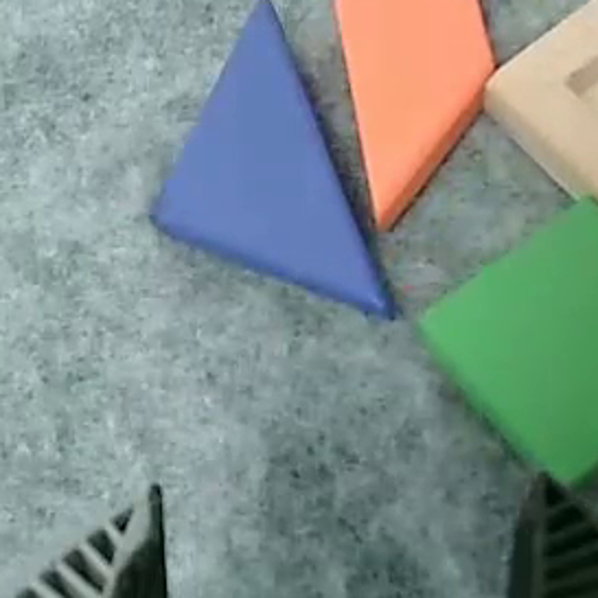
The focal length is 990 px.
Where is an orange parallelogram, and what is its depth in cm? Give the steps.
Pixel: (415, 44)
Endpoints: (345, 63), (491, 37)
Apparent size = √((491 − 345)² + (63 − 37)²) = 148 px
Actual size ≈ 2.6 cm
Distance = focal length × actual size / apparent size = 990 × 2.6 / 148 = 17.4 cm
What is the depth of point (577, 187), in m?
0.163
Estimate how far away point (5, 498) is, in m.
0.172
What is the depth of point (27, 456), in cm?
17.4
